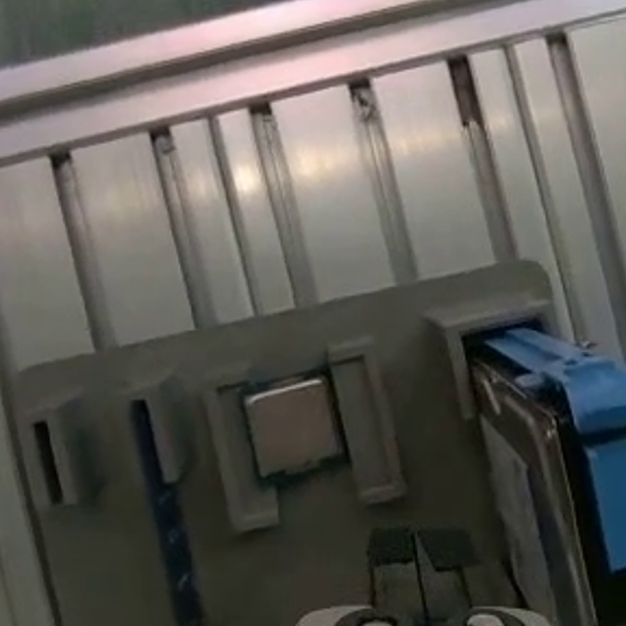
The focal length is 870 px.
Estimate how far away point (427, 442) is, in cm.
32.4
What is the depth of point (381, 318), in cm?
32.7
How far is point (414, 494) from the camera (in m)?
0.324
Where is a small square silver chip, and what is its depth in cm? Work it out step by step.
Pixel: (292, 427)
Endpoints: (283, 381), (303, 472)
Size in pixels = √((303 − 283)² + (472 − 381)²) = 93 px
Physical size ≈ 3.5 cm
Distance = focal length × physical size ÷ size in pixels = 870 × 3.5 ÷ 93 = 32.7 cm
